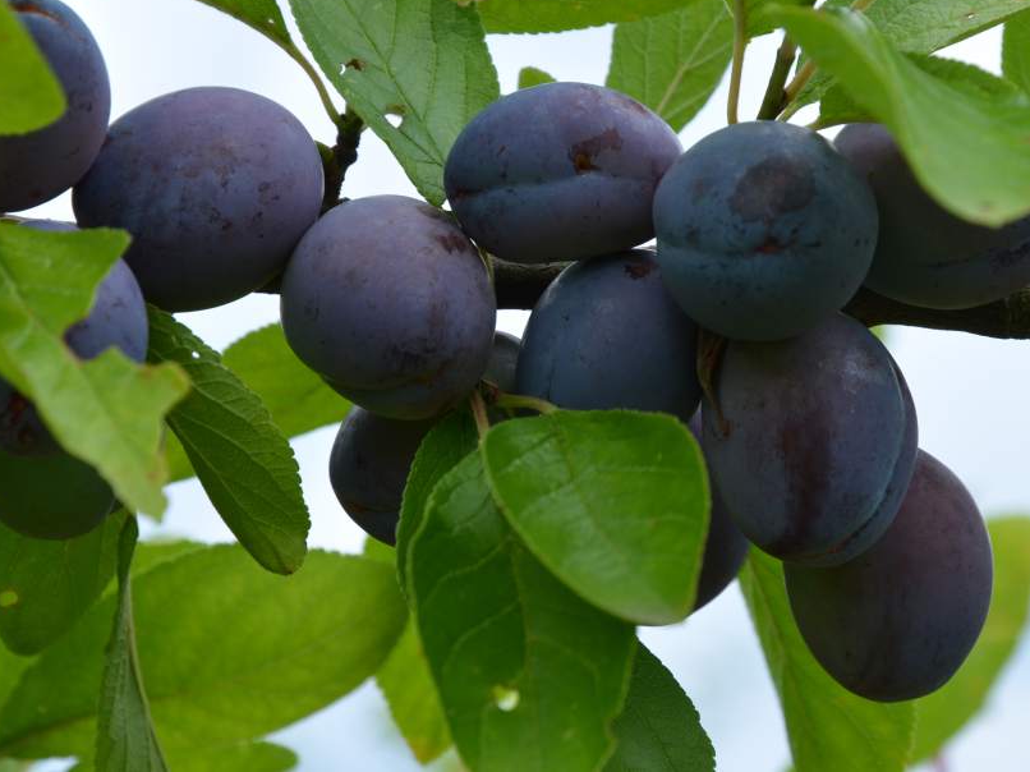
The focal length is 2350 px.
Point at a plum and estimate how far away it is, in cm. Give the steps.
Pixel: (203, 192)
Edge pixels: (78, 223), (320, 159)
Span in pixels = √((320 − 78)² + (223 − 159)²) = 250 px
True span ≈ 3.7 cm
Depth = focal length × true span ÷ span in pixels = 2350 × 3.7 ÷ 250 = 34.8 cm
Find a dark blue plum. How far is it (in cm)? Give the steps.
Pixel: (902, 596)
Edge pixels: (838, 681), (970, 495)
Span in pixels = √((970 − 838)² + (681 − 495)²) = 228 px
True span ≈ 3.6 cm
Depth = focal length × true span ÷ span in pixels = 2350 × 3.6 ÷ 228 = 37.1 cm
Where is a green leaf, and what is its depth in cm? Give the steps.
Pixel: (216, 651)
Edge pixels: (1, 716), (400, 598)
Span in pixels = √((400 − 1)² + (716 − 598)²) = 416 px
True span ≈ 8.1 cm
Depth = focal length × true span ÷ span in pixels = 2350 × 8.1 ÷ 416 = 45.8 cm
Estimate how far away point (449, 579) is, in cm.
32.6
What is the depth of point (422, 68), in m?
0.379
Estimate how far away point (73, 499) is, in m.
0.350
